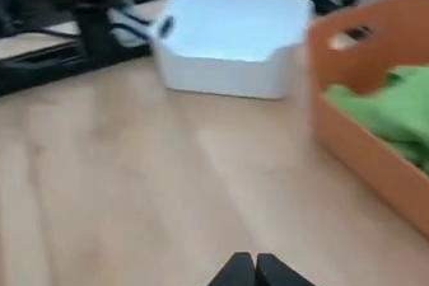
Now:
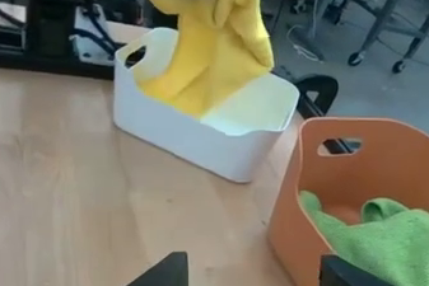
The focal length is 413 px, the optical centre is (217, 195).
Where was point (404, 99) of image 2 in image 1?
out of view
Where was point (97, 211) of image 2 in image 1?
[174, 155]
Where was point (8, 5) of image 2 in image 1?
[59, 26]
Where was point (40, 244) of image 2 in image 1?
[142, 189]
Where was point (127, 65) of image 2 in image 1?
[163, 36]
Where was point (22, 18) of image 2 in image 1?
[74, 31]
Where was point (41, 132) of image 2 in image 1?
[117, 113]
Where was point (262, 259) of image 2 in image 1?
[313, 152]
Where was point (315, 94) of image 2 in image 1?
out of view
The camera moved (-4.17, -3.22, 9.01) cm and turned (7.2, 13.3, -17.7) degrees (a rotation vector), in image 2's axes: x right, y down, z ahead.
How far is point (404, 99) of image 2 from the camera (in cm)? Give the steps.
In image 1: out of view, so can't triangulate
Estimated depth ≈ 319.5 cm
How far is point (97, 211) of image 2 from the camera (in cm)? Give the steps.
In image 1: (174, 155)
Lens distortion: small
Without the rotation = (174, 155) rotated by (-7.2, -13.3, 17.7) degrees = (82, 179)
Disparity in y = 179 - 211 = -32 px
Pixels from centre = 179 - 195 = -16 px
Depth = (focal length · move down - pixels from centre · move ahead) / disparity = (413 · (-3.22) - (-16) · 9.01) / (-32) = (-1329.86 - (-144.16)) / (-32) = -1185.7 / (-32) = 37.1 cm
